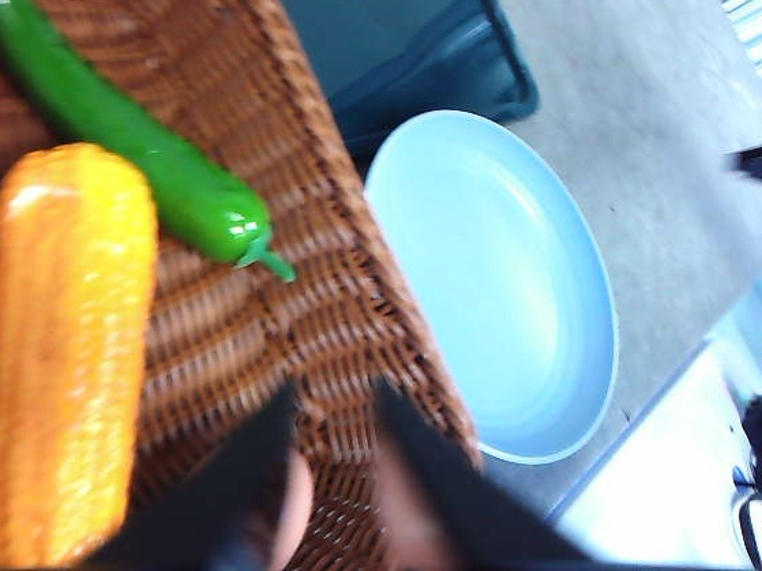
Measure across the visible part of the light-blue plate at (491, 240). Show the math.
Real size ≈ 20.4 cm
Edges: (431, 111), (583, 443)
Size in pixels = sqrt((583 - 431)^2 + (443 - 111)^2) = 365 px
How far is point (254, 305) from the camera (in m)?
0.269
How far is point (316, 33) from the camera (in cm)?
35.6
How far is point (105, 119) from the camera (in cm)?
22.7
